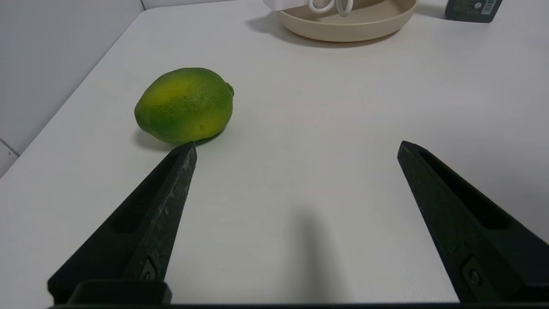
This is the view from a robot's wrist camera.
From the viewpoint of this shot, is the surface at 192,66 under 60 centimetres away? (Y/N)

Y

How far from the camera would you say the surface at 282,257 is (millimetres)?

187 millimetres

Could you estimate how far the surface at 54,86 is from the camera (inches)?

12.8 inches

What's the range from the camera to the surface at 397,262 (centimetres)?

17.8 centimetres

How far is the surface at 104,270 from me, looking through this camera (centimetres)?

6.3 centimetres

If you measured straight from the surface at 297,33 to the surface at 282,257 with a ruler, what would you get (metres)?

0.317 metres

